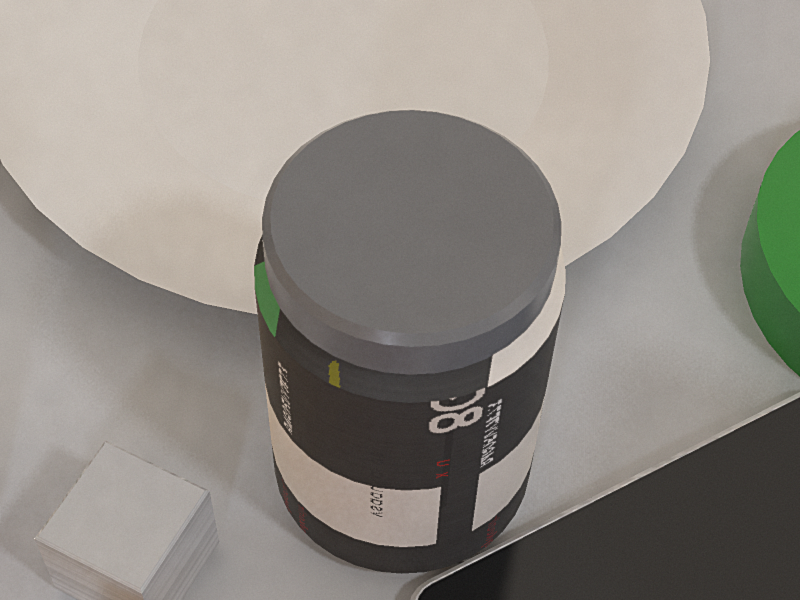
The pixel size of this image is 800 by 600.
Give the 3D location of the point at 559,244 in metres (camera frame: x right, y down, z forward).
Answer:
(0.035, -0.012, 0.321)

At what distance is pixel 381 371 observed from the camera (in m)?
0.31

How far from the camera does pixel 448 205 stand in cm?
32.4

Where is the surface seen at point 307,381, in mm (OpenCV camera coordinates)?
(-21, 18, 326)

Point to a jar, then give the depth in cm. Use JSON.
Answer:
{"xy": [407, 334], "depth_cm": 30.4}

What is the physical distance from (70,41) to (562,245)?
0.19m

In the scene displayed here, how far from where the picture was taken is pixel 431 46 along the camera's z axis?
50.7 centimetres

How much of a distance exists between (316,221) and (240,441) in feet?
0.39

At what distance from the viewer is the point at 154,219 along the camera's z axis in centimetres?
45.0

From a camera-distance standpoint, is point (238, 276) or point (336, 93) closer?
point (238, 276)

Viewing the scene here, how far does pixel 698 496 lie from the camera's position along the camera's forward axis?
15.90 inches

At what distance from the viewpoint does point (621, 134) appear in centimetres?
47.3

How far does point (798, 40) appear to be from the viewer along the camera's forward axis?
51.8cm

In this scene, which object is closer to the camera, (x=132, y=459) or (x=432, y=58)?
(x=132, y=459)

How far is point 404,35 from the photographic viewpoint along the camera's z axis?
51.0 cm

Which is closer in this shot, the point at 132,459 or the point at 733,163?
the point at 132,459

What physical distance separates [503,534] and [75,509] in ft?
0.39
